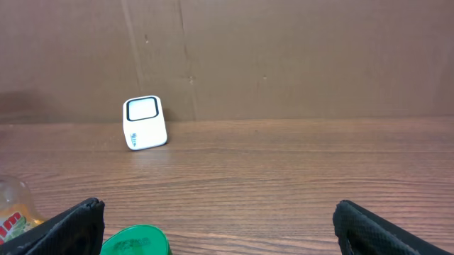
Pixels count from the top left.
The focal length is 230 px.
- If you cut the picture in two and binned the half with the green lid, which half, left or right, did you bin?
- left
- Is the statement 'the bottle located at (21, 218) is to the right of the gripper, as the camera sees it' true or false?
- false
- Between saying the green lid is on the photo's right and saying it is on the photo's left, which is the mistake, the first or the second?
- the first
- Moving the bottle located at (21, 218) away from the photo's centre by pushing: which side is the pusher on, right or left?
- right
